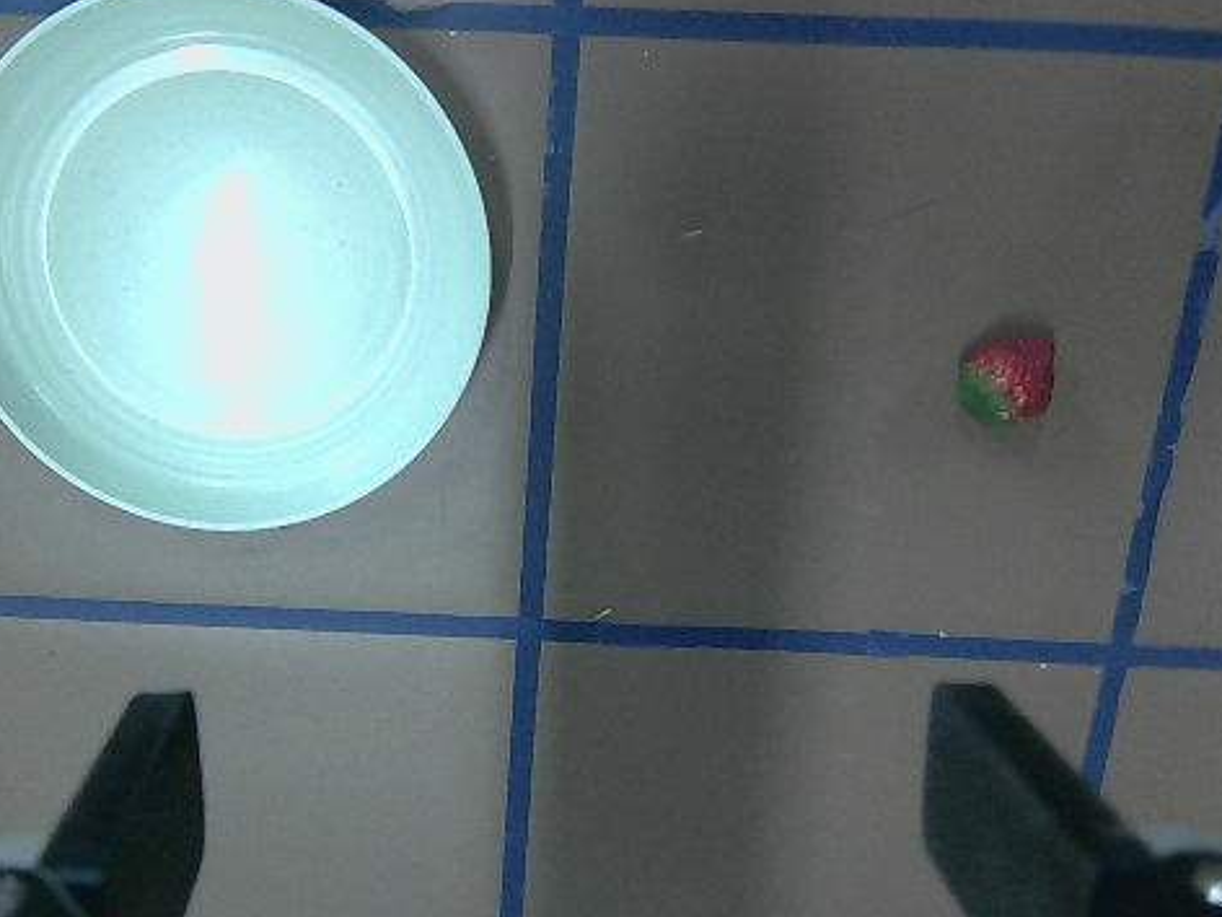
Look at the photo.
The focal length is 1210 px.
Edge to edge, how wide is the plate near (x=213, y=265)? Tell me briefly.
About 7.7 inches.
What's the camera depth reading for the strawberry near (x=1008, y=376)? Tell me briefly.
Roughly 16.9 inches.
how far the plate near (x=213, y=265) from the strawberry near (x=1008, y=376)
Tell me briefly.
~11.4 inches
